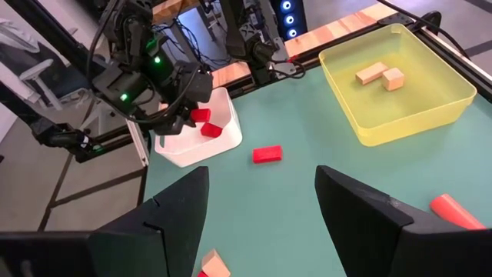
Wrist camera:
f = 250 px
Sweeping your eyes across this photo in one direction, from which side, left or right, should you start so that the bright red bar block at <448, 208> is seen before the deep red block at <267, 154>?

Right.

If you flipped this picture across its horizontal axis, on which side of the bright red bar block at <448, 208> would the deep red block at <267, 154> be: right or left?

Left.

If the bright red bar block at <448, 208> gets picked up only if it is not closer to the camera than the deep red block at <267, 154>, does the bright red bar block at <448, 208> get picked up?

No.

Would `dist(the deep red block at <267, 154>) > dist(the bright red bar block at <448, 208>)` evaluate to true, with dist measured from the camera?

Yes.

